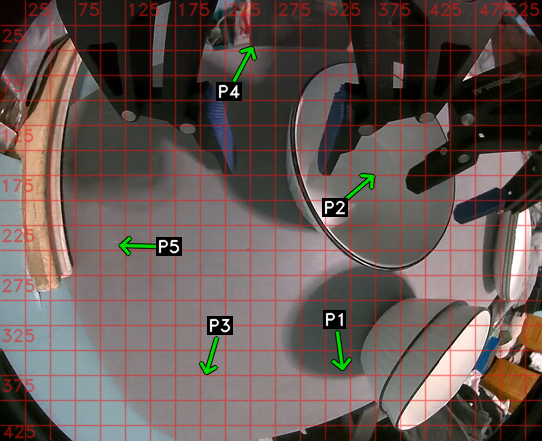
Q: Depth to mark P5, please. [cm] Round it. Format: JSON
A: {"result_cm": 14}
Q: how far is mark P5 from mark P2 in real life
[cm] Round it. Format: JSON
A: {"result_cm": 23}
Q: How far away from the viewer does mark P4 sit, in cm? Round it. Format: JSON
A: {"result_cm": 16}
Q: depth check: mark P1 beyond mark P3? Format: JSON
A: {"result": true}
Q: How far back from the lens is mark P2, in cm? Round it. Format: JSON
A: {"result_cm": 18}
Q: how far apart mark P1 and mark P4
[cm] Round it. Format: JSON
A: {"result_cm": 36}
